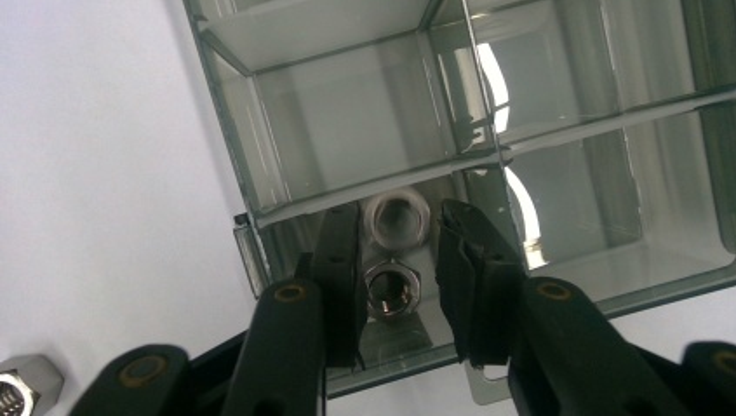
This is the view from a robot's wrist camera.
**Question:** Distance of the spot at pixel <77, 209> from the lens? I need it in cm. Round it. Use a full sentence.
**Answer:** The spot at pixel <77, 209> appears at a camera distance of 13 centimetres.

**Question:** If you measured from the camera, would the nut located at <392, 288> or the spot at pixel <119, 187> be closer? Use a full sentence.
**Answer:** Of the two, the nut located at <392, 288> and the spot at pixel <119, 187>, the one nearest the camera is the nut located at <392, 288>.

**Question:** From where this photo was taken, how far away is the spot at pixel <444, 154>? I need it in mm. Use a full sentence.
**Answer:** The range from the camera to the spot at pixel <444, 154> is 134 millimetres.

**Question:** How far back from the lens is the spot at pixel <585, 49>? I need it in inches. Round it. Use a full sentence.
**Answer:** The distance between the lens and the spot at pixel <585, 49> is 5 inches.

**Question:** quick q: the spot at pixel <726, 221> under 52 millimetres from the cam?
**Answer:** Nope.

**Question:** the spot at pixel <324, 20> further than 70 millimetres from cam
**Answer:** Yep.

